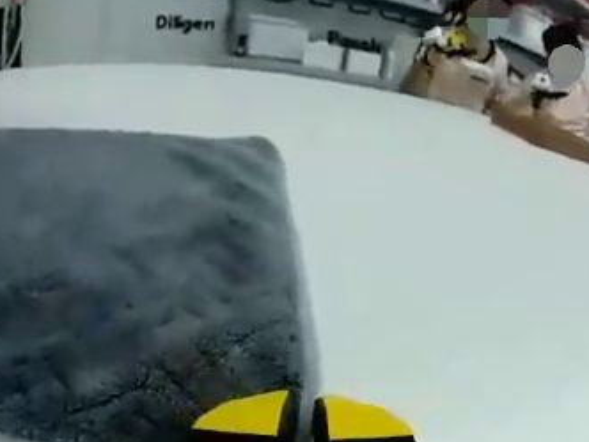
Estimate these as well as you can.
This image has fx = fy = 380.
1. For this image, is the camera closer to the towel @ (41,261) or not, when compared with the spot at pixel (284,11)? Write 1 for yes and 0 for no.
1
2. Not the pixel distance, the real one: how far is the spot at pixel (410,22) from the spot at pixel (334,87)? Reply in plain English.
Estimated: 85.7 inches.
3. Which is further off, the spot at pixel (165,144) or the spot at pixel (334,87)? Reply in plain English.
The spot at pixel (334,87) sits farther back.
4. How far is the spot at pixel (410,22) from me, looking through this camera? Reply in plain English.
100.8 inches.
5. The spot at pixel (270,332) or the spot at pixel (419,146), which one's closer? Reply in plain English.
Looks like the spot at pixel (270,332).
